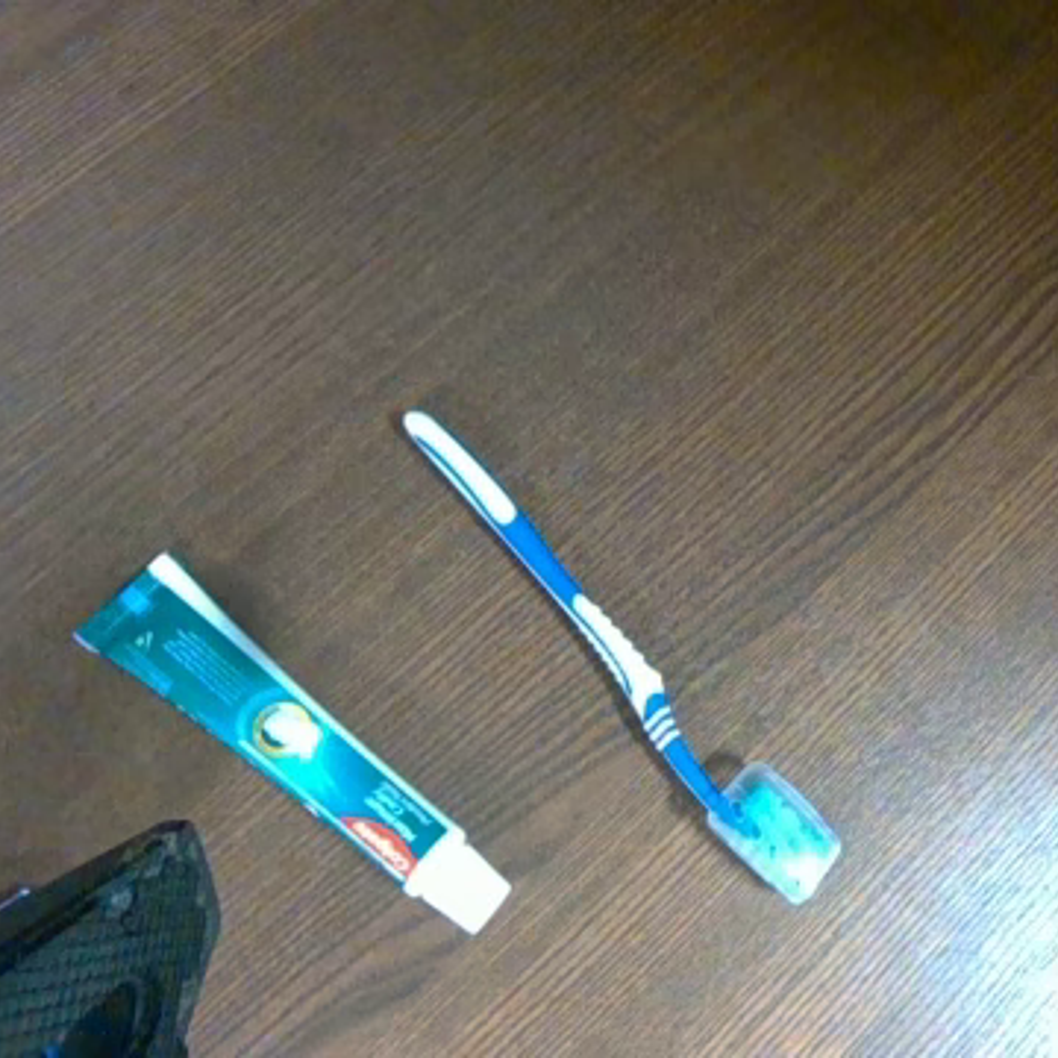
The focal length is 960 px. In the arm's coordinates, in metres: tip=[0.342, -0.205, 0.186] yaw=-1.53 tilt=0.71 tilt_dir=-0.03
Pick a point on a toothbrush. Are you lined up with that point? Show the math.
Toothbrush: at (765, 821)
Going straight down, the gripper lands at: (630, 823)
Offset right in the image ≈ 0.038 m
Offset up in the image ≈ 0.001 m
Image right, in the arm's axes = (cos(yaw), sin(yaw)) = (cos(-1.53), sin(-1.53)) = (0.041, -0.999)
Image up, in the arm's axes = (-sin(yaw), cos(yaw)) = (0.999, 0.041)
Move = offset right · image right + offset up · image up = 0.038 · (0.041, -0.999) + 0.001 · (0.999, 0.041) = (0.003, -0.038) m
Goal = tip + move = (0.342, -0.205) + (0.003, -0.038) = (0.345, -0.243) m
Distance to move = √(0.003² + (-0.038)²) = 0.038 m
Lined up (within 0.02 m)? 0.038 ≥ 0.02, so no
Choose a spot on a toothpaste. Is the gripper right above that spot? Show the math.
Toothpaste: at (163, 630)
Going straight down, the gripper lands at: (630, 823)
Offset right in the image ≈ -0.137 m
Offset up in the image ≈ 0.053 m
Image right, in the arm's axes = (cos(yaw), sin(yaw)) = (cos(-1.53), sin(-1.53)) = (0.041, -0.999)
Image up, in the arm's axes = (-sin(yaw), cos(yaw)) = (0.999, 0.041)
Move = offset right · image right + offset up · image up = -0.137 · (0.041, -0.999) + 0.053 · (0.999, 0.041) = (0.047, 0.139) m
Goal = tip + move = (0.342, -0.205) + (0.047, 0.139) = (0.389, -0.066) m
Distance to move = √(0.047² + 0.139²) = 0.147 m
Lined up (within 0.02 m)? 0.147 ≥ 0.02, so no
